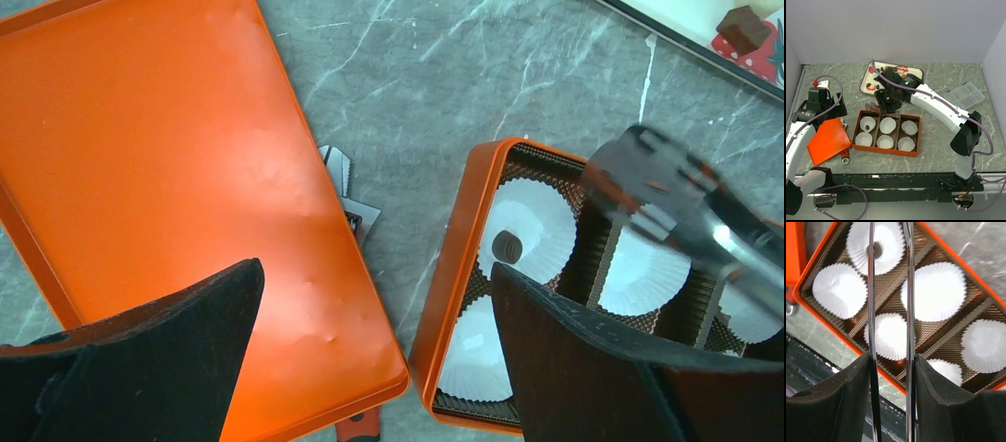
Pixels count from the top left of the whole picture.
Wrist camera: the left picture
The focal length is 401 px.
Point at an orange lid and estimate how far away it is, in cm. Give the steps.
Location: (167, 185)
Endpoints: (31, 276), (321, 159)
Span in the image = √((321 − 31)² + (276 − 159)²) = 313 px
Physical span ≈ 20.5 cm
Distance = focal length × physical span ÷ span in the image = 401 × 20.5 ÷ 313 = 26.3 cm
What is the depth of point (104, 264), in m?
0.27
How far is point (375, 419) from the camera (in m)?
0.31
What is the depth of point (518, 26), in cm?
30.6
